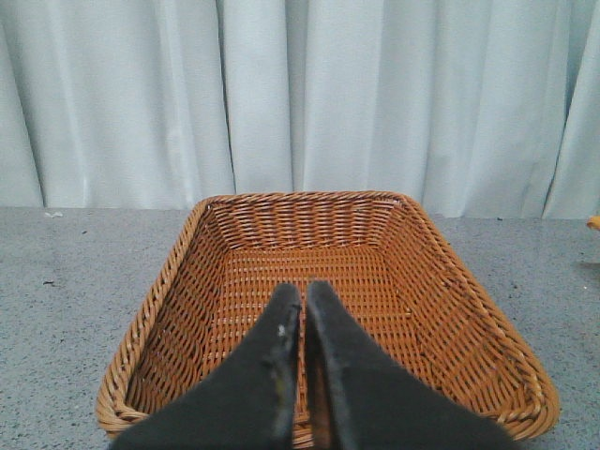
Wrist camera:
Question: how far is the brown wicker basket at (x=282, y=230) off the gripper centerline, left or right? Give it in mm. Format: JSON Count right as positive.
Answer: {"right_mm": -15}

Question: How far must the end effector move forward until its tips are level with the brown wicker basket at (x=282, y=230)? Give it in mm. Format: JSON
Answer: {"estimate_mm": 382}

